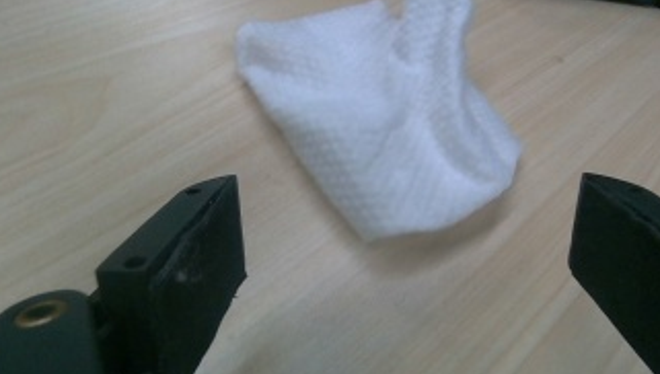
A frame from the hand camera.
### Pick the nearer of point [253, 142] and the wipe near [387, 128].
the wipe near [387, 128]

### Measure how far point [208, 266] and the wipe near [387, 128] are from each other. Answer in m.
0.079 m

### For this image, determine the depth of point [412, 173]. Answer in m.
0.138 m

